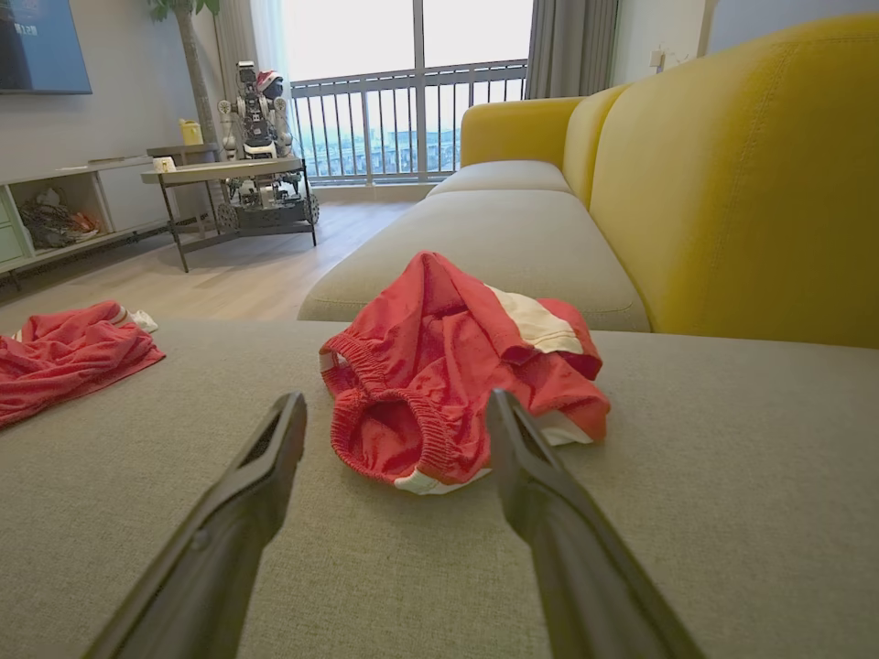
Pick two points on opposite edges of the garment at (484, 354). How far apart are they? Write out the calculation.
Actual size ~ 19.2 cm
Edges: (335, 405), (583, 321)
Size in the image = sqrt((583 - 335)**2 + (405 - 321)**2) = 262 px
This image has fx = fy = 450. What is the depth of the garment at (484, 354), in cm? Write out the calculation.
Depth = focal length * actual size / size in the image = 450 * 19.2 / 262 = 33.0 cm
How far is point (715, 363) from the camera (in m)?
0.40
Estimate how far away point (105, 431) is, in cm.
36.3
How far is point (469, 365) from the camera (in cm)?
31.4
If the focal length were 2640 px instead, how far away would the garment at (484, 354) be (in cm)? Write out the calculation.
Depth = focal length * actual size / size in the image = 2640 * 19.2 / 262 = 193.5 cm
